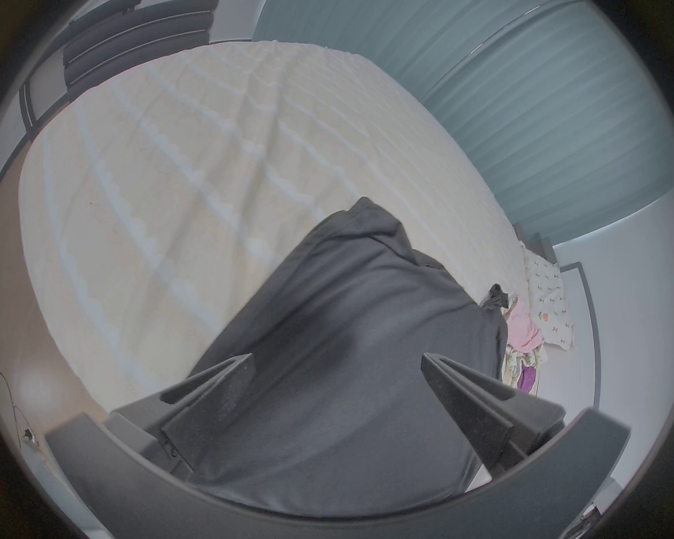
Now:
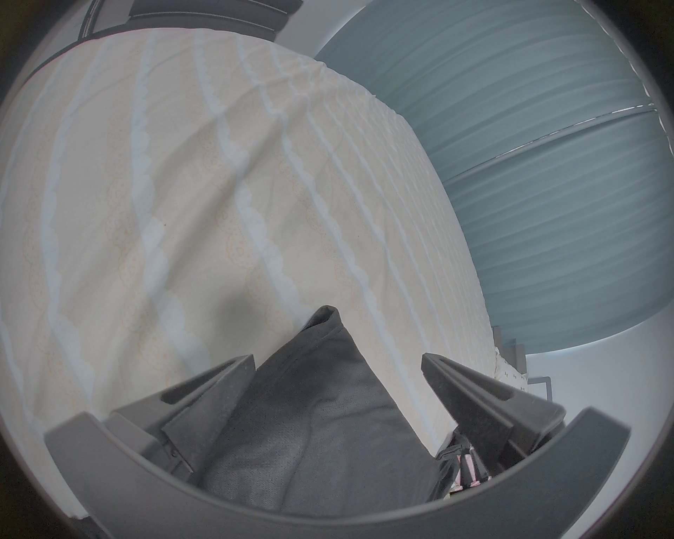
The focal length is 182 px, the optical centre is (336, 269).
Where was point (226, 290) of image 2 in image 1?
[292, 160]
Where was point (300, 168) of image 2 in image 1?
[301, 109]
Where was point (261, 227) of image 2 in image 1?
[296, 135]
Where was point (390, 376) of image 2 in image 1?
[404, 212]
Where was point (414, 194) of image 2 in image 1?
[387, 110]
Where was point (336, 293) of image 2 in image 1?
[348, 162]
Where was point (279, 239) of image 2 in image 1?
[307, 139]
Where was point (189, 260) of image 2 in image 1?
[270, 150]
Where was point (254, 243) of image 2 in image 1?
[296, 142]
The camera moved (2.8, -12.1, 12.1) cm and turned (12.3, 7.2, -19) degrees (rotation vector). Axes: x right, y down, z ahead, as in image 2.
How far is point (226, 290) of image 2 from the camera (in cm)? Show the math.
In image 1: (292, 160)
Lens distortion: too large to triangulate
Depth ~ 10.6 cm
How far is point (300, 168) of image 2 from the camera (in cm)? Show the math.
In image 1: (301, 109)
Lens distortion: too large to triangulate
Depth ~ 17.5 cm
